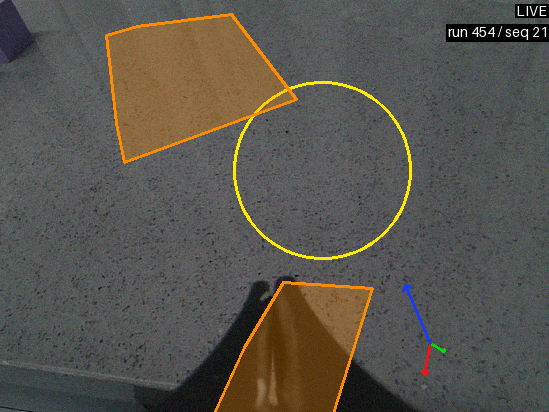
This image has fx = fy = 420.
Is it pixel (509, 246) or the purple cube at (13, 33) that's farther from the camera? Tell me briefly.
The purple cube at (13, 33) is further away.
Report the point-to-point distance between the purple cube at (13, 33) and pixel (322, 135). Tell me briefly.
My estimate is 45.2 centimeters.
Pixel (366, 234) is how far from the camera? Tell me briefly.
Estimated at 28.0 centimeters.
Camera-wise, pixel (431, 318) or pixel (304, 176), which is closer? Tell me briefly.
Pixel (431, 318).
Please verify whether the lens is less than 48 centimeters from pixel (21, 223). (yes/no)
yes
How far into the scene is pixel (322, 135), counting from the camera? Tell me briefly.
The camera is 35.7 centimeters from pixel (322, 135).
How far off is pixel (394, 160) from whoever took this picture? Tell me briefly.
32.4 centimeters.
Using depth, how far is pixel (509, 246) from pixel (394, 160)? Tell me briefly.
They're about 10.1 centimeters apart.
